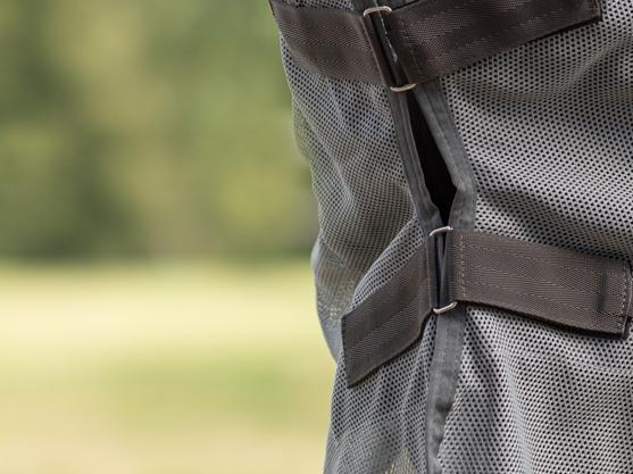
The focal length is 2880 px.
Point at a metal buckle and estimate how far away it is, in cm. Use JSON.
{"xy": [440, 271], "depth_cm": 171.3}
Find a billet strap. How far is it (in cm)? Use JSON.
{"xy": [447, 22], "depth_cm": 170.3}
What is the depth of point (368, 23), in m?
1.722
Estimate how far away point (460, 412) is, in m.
1.678
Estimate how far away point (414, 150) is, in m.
1.743
